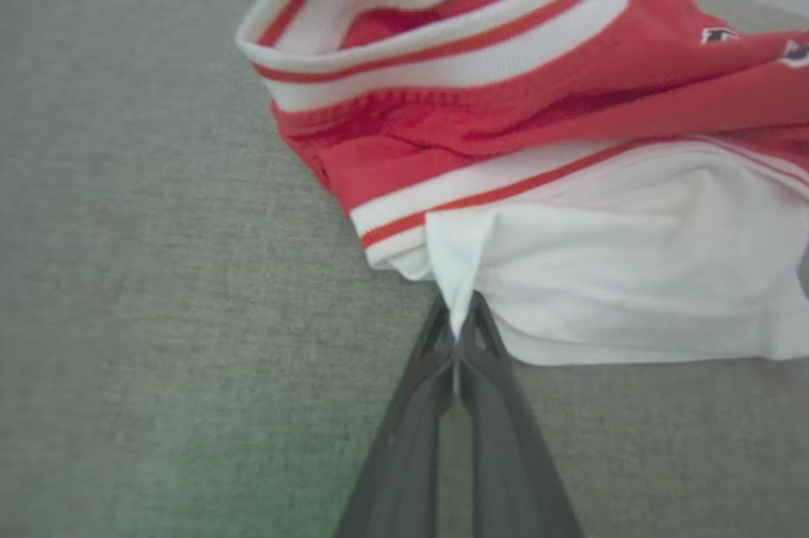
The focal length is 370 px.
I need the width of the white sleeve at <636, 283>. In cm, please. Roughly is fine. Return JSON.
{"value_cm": 6}
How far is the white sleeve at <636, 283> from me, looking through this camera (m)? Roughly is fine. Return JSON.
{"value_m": 0.11}
